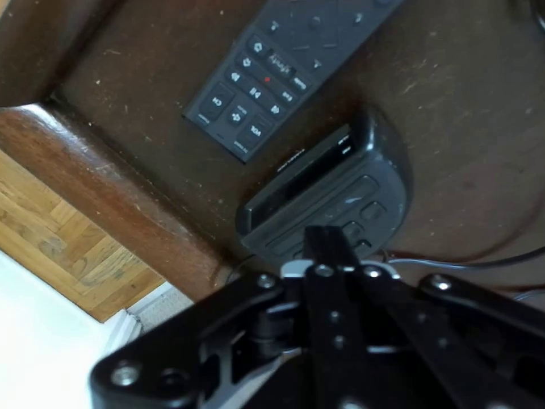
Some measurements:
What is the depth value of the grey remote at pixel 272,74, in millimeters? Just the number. 200
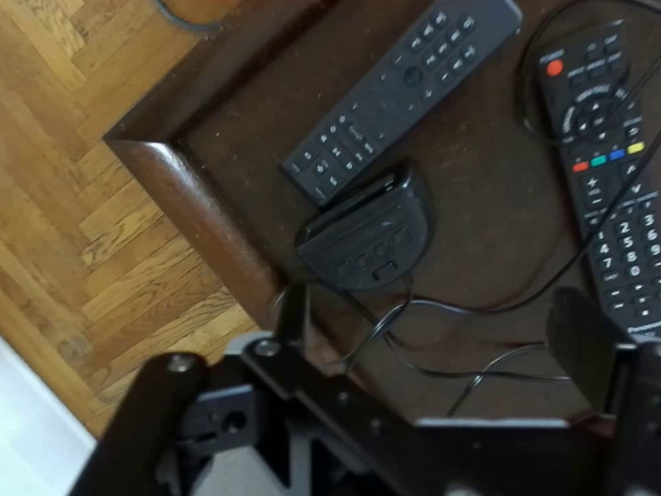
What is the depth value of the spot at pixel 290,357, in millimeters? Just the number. 115
